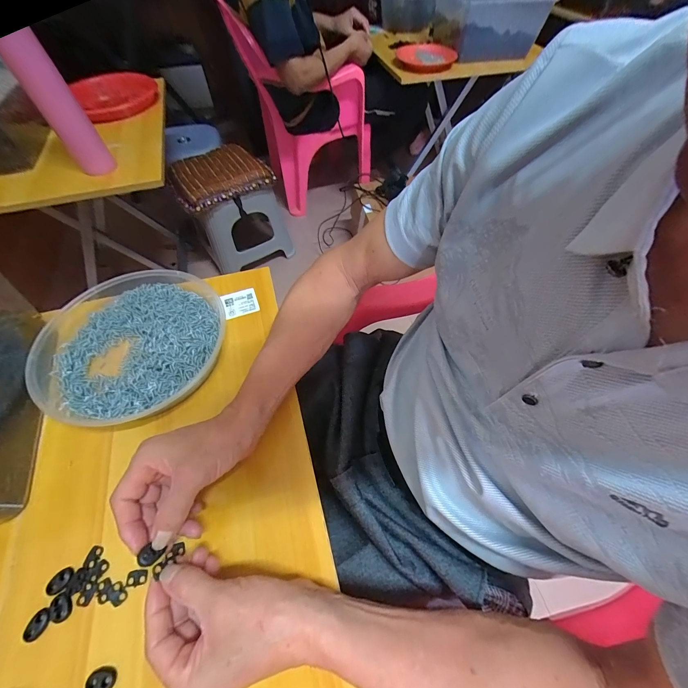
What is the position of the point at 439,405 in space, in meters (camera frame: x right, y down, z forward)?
(0.095, 0.061, 0.300)

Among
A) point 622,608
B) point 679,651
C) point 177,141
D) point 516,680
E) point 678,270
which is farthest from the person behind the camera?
point 177,141

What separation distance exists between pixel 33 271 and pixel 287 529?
100.4 centimetres

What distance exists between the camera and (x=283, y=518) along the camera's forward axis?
12.31 inches

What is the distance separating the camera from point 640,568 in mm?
183

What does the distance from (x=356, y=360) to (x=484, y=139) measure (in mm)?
283

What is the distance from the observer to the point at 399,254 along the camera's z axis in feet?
1.03

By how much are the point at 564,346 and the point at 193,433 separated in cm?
30.5

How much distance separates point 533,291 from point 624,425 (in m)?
0.09

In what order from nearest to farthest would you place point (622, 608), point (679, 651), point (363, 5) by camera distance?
1. point (679, 651)
2. point (622, 608)
3. point (363, 5)

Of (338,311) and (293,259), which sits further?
(293,259)

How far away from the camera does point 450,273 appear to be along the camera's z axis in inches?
10.97

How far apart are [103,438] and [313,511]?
0.26m

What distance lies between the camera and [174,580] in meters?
0.23

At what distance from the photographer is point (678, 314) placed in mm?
147

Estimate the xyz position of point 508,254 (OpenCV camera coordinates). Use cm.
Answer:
(12.4, -6.8, 22.7)

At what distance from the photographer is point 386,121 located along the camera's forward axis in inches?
47.15

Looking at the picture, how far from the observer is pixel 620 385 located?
6.58 inches

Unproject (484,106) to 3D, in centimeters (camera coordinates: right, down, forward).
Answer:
(11.2, -18.8, 23.9)

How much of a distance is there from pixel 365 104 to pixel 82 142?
0.90 m

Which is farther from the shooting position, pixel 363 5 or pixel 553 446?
pixel 363 5

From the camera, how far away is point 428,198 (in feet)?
0.92

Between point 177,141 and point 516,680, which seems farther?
point 177,141
